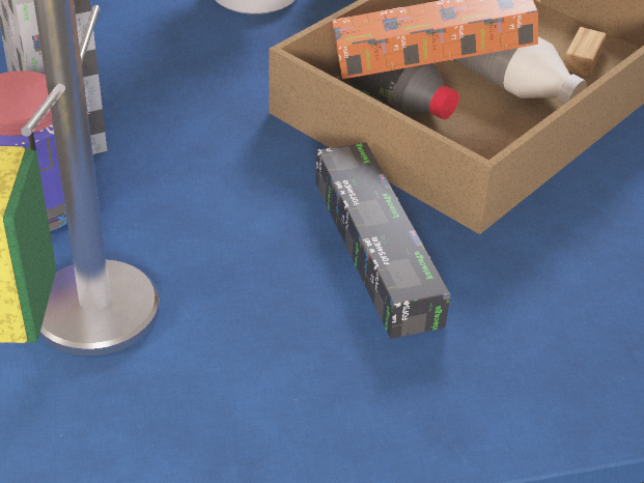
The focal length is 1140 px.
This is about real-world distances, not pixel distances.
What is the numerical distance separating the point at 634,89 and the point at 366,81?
0.266 m

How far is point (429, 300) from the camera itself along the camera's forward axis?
89.2 cm

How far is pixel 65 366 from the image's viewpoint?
34.55 inches

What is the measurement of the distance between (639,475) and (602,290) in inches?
6.96

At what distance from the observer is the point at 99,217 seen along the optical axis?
850 mm

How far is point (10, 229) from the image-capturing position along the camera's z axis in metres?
0.654

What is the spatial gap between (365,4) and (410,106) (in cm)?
12.9

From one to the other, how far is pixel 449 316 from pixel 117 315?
0.875 ft

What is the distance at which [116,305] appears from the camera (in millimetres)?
908

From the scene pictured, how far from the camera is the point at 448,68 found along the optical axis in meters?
1.199

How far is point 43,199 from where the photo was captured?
28.45 inches

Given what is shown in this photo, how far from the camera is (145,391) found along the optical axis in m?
0.862

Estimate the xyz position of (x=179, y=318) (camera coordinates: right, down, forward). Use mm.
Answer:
(-114, 62, 919)

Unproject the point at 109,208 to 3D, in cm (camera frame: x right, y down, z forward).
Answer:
(-18.9, -2.9, 101.7)

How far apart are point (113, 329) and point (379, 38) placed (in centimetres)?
38.0

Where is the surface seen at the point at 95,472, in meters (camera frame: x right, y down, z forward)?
(-0.159, 0.162, 0.805)

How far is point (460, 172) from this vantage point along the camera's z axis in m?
0.986

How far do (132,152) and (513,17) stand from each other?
381 millimetres
